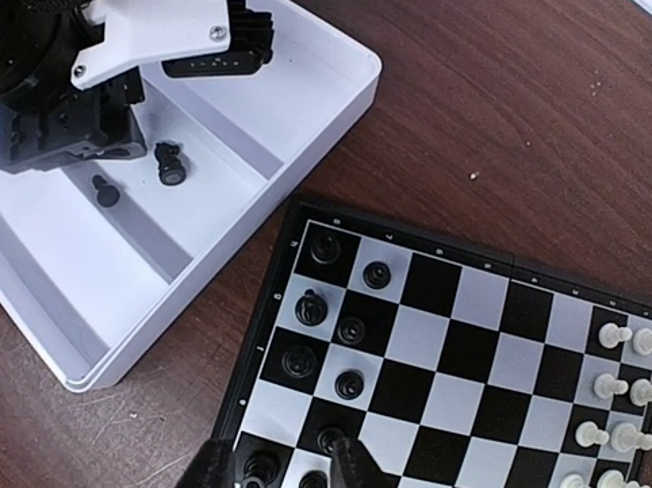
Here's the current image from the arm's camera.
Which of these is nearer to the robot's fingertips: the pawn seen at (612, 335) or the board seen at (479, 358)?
The fingertips lie closer to one of the pawn seen at (612, 335) and the board seen at (479, 358): the board.
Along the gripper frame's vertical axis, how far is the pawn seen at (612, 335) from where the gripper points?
The gripper's vertical error to the pawn seen at (612, 335), expressed in its own frame, is 0.071 metres down.
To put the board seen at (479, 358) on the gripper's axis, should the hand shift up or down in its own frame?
For pointing at the board seen at (479, 358), the required vertical shift in the end effector's frame is down.
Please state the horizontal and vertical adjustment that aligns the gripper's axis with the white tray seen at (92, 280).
The in-plane displacement from the gripper axis to the white tray seen at (92, 280) amounts to 0.120 metres left and 0.063 metres down.
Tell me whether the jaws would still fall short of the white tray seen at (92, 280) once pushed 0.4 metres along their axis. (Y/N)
N
